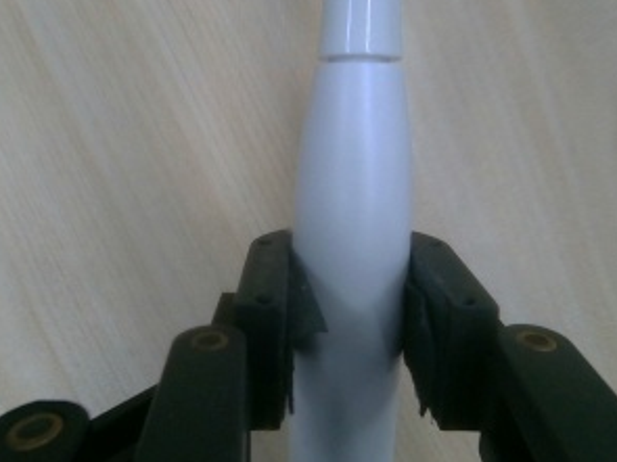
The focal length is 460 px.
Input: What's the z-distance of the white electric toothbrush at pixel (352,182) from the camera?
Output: About 8.2 centimetres.
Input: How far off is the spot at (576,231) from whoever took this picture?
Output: About 14.3 centimetres.
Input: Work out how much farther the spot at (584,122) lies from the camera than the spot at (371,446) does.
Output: About 5.1 centimetres.
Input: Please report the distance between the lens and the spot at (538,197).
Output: About 14.2 centimetres.
